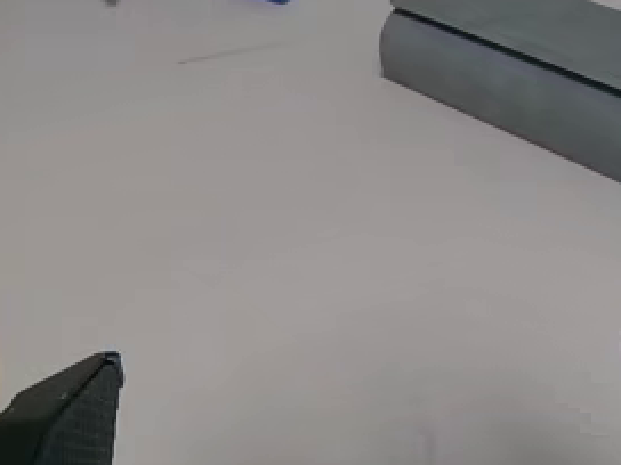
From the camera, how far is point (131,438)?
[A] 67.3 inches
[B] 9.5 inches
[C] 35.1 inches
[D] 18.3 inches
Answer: B
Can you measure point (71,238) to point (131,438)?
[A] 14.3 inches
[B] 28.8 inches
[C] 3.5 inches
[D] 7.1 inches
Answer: C
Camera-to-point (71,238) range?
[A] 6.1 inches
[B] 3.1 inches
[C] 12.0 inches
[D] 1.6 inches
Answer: C
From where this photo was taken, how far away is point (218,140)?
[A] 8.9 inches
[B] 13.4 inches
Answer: B
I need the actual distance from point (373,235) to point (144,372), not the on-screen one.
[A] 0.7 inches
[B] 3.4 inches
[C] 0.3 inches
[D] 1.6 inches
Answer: B
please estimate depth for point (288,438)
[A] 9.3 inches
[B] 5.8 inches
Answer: A
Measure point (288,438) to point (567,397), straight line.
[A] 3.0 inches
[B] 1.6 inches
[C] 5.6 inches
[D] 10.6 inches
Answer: A
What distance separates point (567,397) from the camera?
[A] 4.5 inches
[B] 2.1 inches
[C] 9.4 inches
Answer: C
